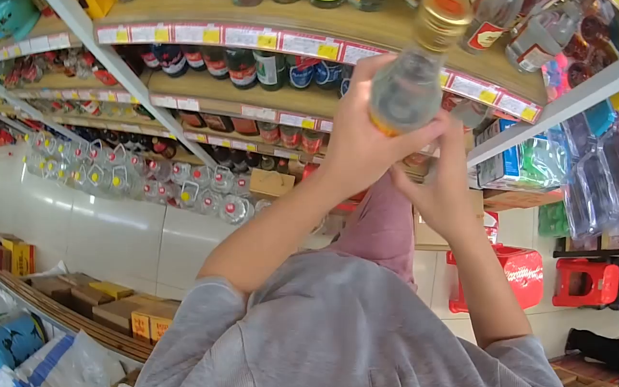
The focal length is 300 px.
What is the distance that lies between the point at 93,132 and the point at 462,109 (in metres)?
1.712

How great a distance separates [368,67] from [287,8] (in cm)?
25.3

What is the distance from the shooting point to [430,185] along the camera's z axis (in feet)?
1.067

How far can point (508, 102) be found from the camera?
0.410 metres

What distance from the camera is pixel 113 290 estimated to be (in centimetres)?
133.7

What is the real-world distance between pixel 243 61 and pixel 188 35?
0.186m

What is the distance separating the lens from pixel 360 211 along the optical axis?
895mm

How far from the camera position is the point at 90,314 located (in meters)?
0.994

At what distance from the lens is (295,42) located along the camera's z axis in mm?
409

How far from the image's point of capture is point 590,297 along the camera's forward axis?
1.264m

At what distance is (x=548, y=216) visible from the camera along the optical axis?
1.576 meters

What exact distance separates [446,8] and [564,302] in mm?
2431

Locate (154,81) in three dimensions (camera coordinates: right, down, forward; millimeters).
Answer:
(-428, -299, 690)

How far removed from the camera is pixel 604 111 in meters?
0.300

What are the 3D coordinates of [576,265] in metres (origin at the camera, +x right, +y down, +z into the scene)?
(1.977, 0.555, 1.500)

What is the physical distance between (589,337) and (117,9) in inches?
141.64

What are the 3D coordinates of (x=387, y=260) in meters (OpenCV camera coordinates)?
(0.185, 0.162, 0.683)
